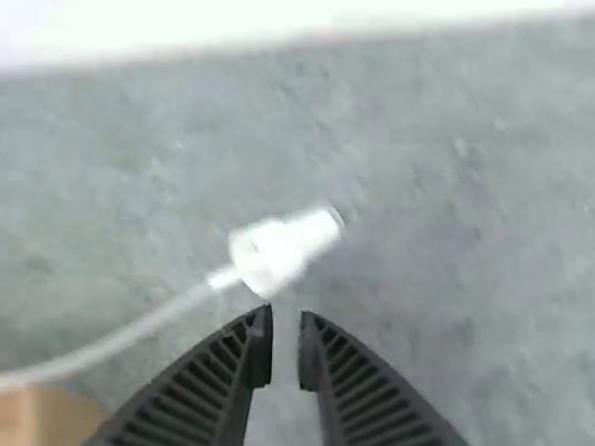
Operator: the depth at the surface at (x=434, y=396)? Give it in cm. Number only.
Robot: 18.0
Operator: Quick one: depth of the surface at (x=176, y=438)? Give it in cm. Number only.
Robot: 8.8
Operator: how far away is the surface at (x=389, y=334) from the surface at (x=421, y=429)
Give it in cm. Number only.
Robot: 10.2
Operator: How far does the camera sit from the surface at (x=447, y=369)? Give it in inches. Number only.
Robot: 7.3
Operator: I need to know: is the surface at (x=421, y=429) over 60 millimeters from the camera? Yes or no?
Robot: yes
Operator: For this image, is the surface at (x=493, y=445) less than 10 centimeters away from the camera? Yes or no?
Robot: no
